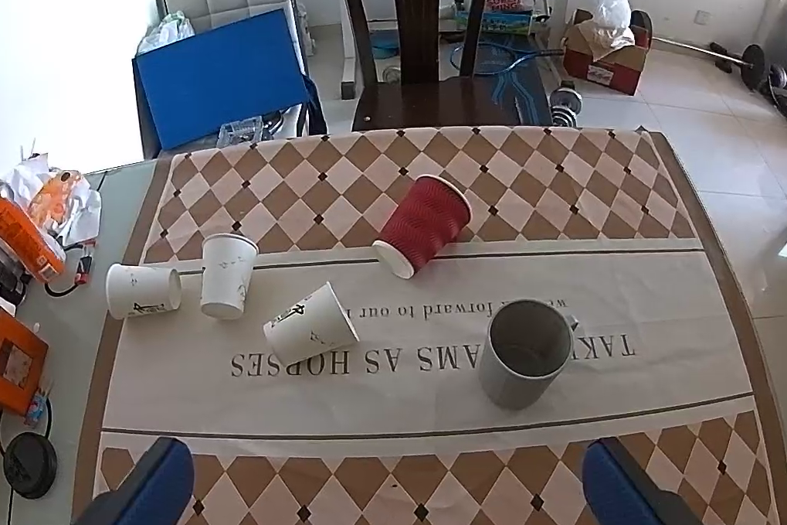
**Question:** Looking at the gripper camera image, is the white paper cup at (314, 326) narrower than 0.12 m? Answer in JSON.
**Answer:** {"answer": true}

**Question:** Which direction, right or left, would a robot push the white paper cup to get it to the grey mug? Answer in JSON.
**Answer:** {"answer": "right"}

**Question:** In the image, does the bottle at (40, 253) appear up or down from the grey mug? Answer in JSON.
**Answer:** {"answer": "up"}

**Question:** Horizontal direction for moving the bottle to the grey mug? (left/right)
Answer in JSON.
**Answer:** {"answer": "right"}

